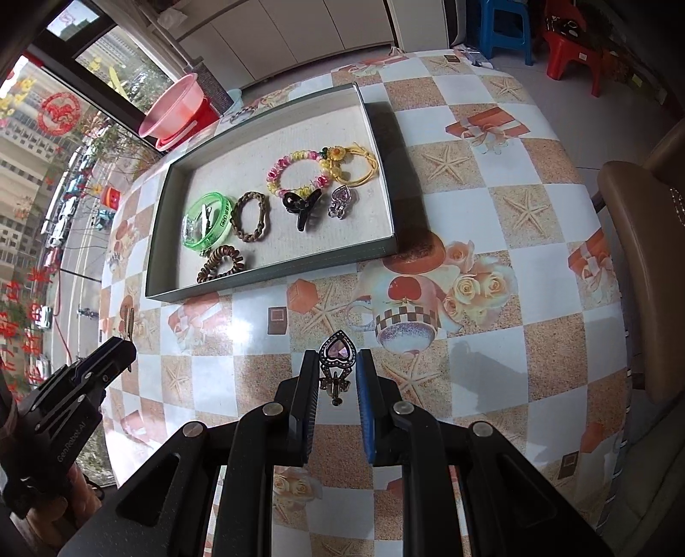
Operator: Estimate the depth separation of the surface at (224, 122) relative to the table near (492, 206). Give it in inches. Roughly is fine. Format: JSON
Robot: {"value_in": 5}
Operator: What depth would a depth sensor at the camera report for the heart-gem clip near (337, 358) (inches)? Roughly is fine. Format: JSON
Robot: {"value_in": 5}
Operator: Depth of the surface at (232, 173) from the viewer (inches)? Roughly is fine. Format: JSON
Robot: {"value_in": 12}
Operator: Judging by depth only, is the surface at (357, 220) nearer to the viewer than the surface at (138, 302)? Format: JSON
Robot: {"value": true}
